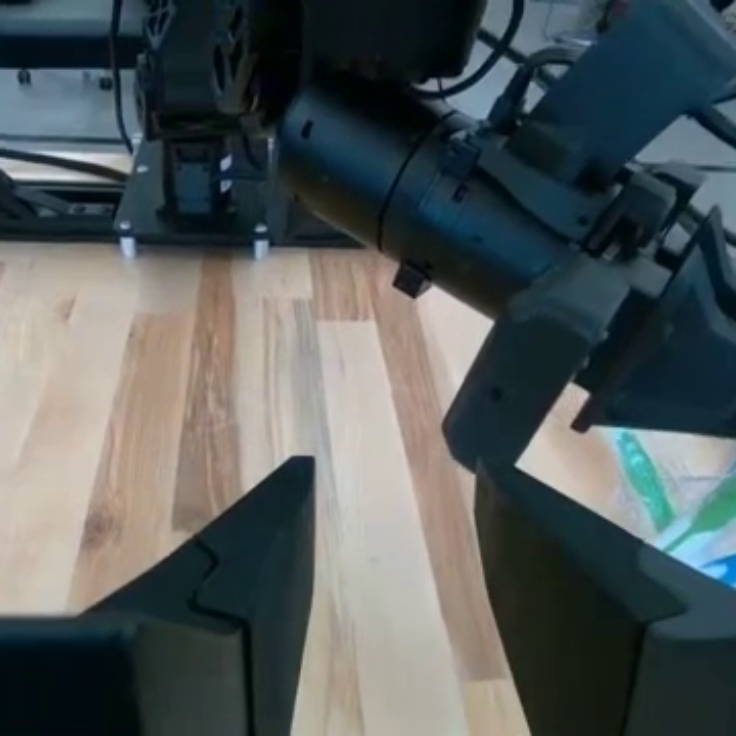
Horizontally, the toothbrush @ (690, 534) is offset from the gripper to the right.
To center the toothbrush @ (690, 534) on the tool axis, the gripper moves 13.2 centimeters to the right and 9.9 centimeters down.
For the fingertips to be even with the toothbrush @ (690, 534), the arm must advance 12.8 centimeters.
